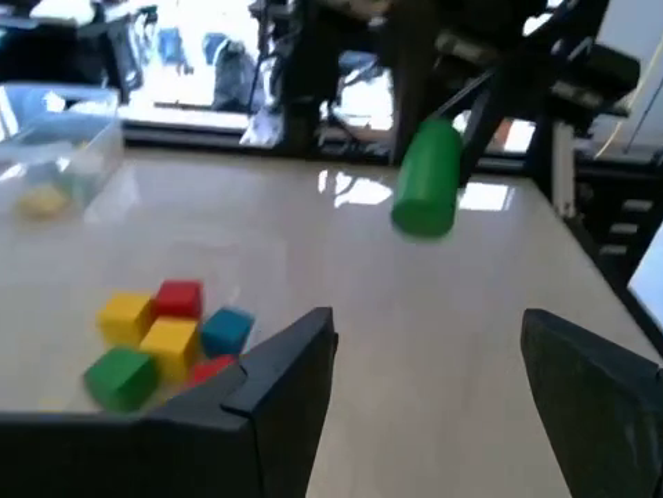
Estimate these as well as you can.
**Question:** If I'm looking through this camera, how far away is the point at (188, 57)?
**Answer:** 259.3 cm.

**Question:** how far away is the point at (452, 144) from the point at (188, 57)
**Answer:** 271.2 cm.

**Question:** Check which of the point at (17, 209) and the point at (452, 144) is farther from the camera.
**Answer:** The point at (17, 209).

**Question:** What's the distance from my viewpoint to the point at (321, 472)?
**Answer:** 27.6 cm.

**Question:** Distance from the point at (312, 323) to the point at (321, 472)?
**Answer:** 21.7 cm.

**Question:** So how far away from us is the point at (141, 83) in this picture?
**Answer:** 233.9 cm.

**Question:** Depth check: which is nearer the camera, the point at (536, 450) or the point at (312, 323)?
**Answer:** The point at (312, 323).

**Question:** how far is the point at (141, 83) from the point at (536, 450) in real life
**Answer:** 251.0 cm.

